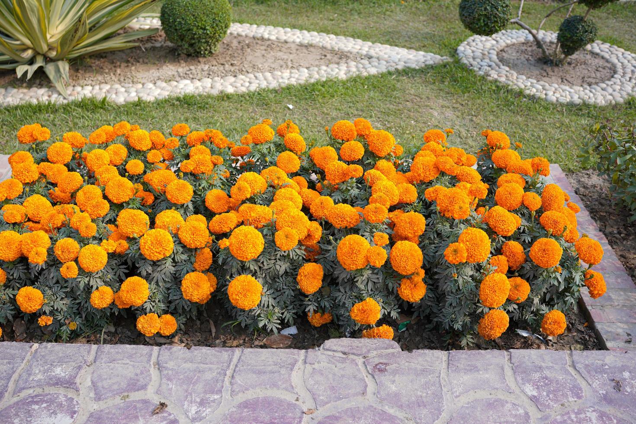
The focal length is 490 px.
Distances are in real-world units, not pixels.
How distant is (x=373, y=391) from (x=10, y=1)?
17.3 ft

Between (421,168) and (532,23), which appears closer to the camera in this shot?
(421,168)

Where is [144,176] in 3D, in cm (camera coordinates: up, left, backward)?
(20, 96, -273)

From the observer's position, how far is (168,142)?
2.89 metres

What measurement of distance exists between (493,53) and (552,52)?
30.2 inches

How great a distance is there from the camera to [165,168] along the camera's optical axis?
9.32ft

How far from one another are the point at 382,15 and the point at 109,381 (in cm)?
711

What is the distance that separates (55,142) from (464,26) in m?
4.84

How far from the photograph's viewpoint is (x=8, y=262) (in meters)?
2.47

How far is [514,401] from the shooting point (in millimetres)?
2041

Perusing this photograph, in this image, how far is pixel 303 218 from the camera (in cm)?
240

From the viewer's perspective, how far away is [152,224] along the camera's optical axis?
2.78m

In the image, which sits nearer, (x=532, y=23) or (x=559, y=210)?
(x=559, y=210)

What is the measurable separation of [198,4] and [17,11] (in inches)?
72.2

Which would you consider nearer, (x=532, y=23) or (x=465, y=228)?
(x=465, y=228)

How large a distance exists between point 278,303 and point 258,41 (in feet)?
15.9

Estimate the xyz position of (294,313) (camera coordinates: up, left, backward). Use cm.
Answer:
(-55, 12, -265)

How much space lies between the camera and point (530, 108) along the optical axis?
5262mm

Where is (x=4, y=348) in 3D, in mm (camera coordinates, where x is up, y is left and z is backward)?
(-620, 1420, -2227)

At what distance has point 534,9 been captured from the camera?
8102 millimetres

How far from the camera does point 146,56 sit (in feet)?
19.5

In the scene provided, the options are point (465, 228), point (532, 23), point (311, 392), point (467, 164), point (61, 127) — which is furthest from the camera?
point (532, 23)

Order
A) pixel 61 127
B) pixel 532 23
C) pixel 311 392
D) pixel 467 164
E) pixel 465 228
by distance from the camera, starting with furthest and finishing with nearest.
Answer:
1. pixel 532 23
2. pixel 61 127
3. pixel 467 164
4. pixel 465 228
5. pixel 311 392
